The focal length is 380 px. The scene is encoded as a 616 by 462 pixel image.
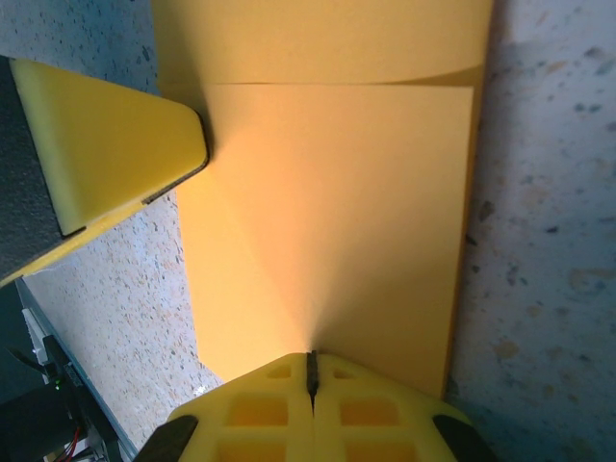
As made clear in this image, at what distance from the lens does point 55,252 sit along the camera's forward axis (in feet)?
0.278

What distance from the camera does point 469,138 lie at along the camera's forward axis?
5.4cm

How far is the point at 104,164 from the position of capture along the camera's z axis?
3.11 inches

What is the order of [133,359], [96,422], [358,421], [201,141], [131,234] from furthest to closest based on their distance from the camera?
[96,422]
[133,359]
[131,234]
[201,141]
[358,421]

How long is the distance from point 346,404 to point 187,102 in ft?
0.284

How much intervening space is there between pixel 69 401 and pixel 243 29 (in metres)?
0.410

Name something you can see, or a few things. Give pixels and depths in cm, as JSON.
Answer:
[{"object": "sheet", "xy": [337, 212], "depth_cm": 7.5}]

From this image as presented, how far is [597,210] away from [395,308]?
3.6cm

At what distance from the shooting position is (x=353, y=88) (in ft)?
0.213

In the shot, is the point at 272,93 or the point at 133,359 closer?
the point at 272,93

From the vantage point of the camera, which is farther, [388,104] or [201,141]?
[201,141]

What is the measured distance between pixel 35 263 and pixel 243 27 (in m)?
0.068

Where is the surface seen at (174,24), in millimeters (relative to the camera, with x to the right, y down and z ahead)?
(-36, -56, 99)

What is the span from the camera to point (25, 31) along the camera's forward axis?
0.202m

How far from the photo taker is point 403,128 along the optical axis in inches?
2.37

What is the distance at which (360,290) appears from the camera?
0.249 feet

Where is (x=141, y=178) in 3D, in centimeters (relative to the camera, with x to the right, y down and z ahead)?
(-3.8, -1.3, 8.5)

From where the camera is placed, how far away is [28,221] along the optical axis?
0.075 metres
